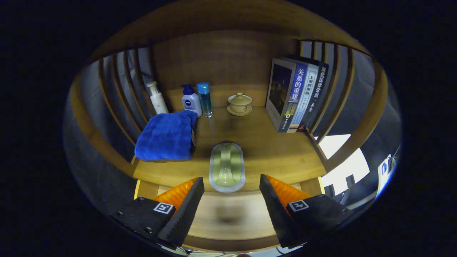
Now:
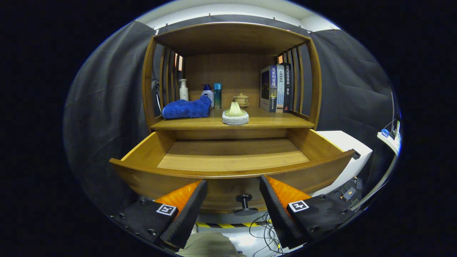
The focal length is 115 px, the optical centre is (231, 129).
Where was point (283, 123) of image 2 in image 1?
[290, 178]
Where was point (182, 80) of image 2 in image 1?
[151, 86]
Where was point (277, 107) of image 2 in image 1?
[291, 127]
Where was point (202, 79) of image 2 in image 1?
[180, 73]
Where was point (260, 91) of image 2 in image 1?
[268, 89]
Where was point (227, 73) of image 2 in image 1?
[218, 61]
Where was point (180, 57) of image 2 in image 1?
[144, 49]
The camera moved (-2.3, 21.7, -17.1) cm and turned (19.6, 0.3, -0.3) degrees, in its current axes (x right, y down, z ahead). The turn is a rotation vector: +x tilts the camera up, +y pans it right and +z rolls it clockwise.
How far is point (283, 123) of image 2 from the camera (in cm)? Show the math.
In image 1: (290, 178)
Lens distortion: too large to triangulate
Depth ≈ 32.7 cm
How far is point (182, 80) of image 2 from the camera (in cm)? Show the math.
In image 1: (151, 86)
Lens distortion: too large to triangulate
Depth ≈ 49.9 cm
